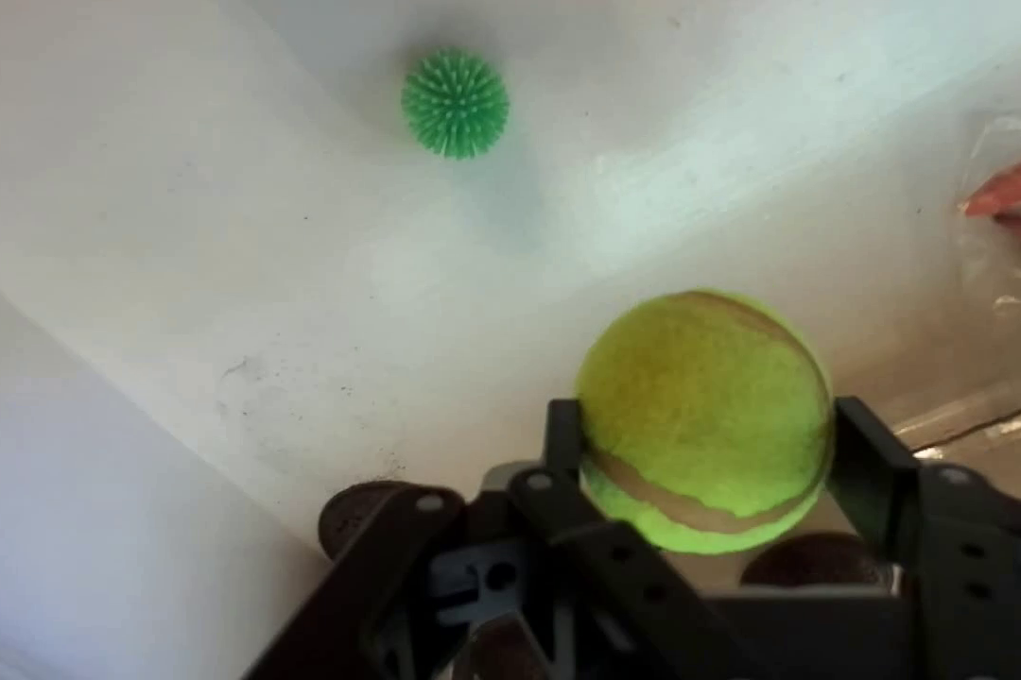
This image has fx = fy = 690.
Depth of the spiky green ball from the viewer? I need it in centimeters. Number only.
24.0

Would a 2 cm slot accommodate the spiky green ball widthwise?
No

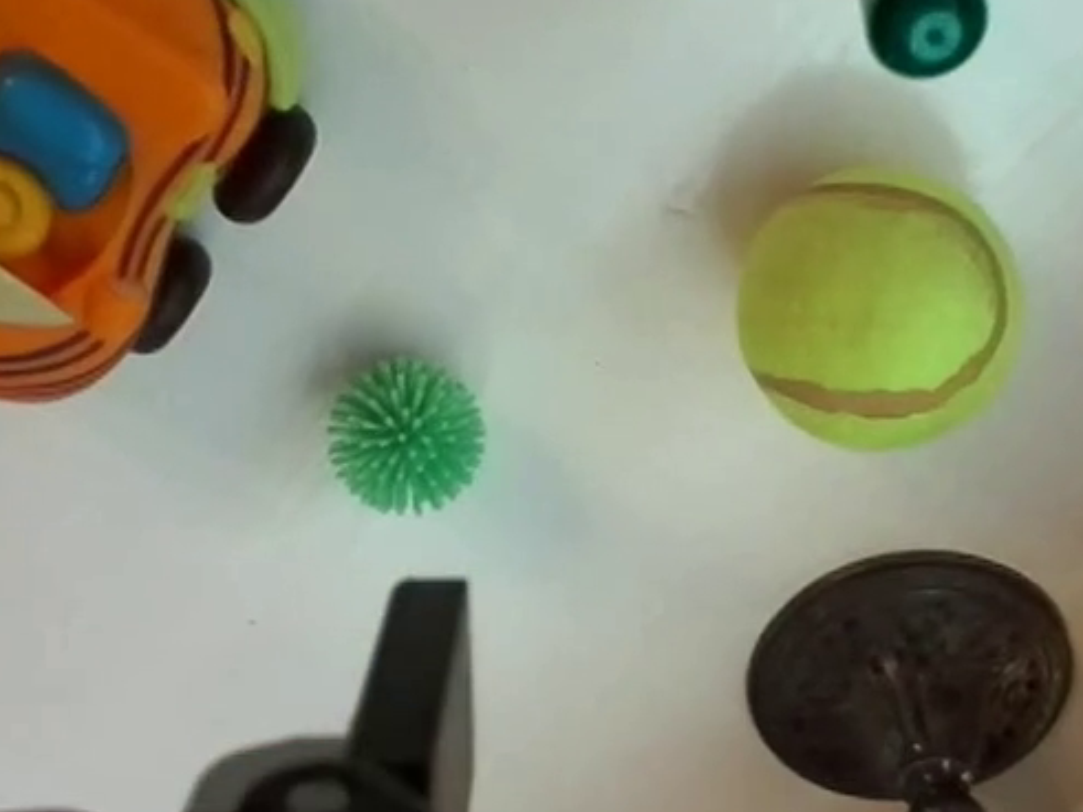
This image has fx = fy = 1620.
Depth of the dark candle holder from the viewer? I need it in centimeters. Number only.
44.1

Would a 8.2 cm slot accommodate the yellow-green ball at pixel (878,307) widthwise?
Yes

